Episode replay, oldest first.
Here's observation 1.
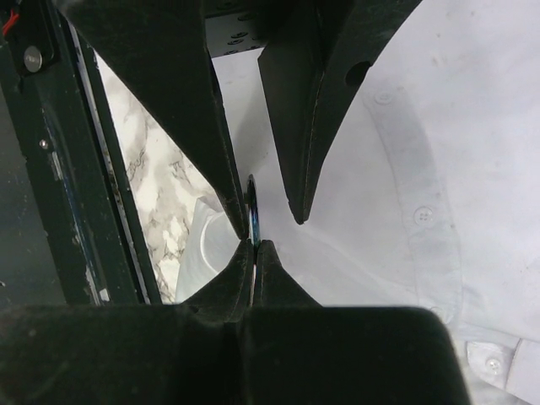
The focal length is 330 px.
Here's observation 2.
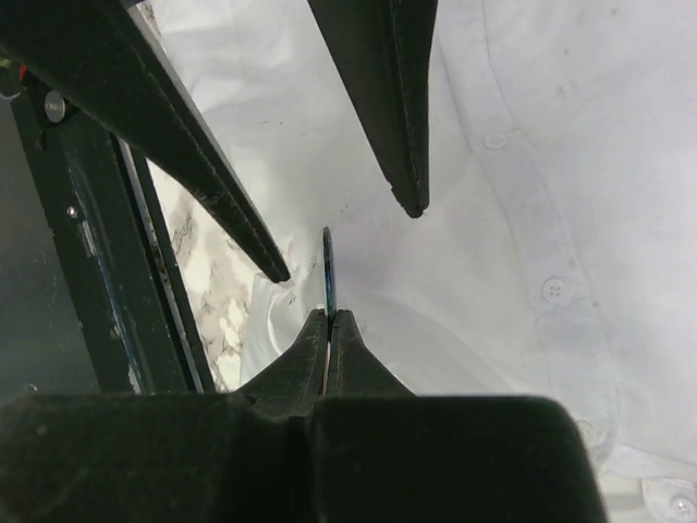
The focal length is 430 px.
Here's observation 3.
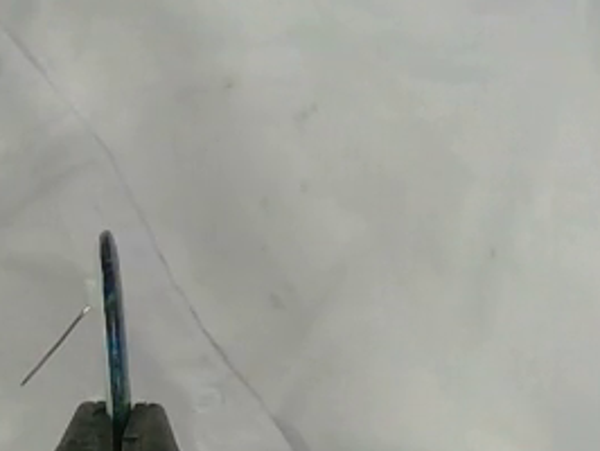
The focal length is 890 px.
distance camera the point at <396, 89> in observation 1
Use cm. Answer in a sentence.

The point at <396, 89> in observation 1 lies at roughly 26.1 centimeters from the camera.

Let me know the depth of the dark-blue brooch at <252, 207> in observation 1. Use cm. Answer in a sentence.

The dark-blue brooch at <252, 207> in observation 1 appears at a camera distance of 14.9 centimeters.

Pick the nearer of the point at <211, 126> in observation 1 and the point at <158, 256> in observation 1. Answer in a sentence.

Of the point at <211, 126> in observation 1 and the point at <158, 256> in observation 1, nearest the camera position is the point at <211, 126> in observation 1.

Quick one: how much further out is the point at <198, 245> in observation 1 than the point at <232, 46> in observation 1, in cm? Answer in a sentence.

The additional distance from the camera to the point at <198, 245> in observation 1, beyond the point at <232, 46> in observation 1, is 21.7 centimeters.

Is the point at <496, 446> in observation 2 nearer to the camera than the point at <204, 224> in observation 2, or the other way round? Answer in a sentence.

For the point at <204, 224> in observation 2 versus the point at <496, 446> in observation 2, closer to the camera is the point at <496, 446> in observation 2.

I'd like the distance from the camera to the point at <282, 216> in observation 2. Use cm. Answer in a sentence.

The depth of the point at <282, 216> in observation 2 is 31.9 centimeters.

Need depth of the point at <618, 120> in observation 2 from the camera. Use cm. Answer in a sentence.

The point at <618, 120> in observation 2 lies at roughly 22.0 centimeters from the camera.

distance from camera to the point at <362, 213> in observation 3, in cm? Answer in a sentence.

Measured from the camera, the point at <362, 213> in observation 3 is 32.3 centimeters away.

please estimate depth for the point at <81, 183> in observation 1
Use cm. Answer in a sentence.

The point at <81, 183> in observation 1 lies at roughly 40.7 centimeters from the camera.

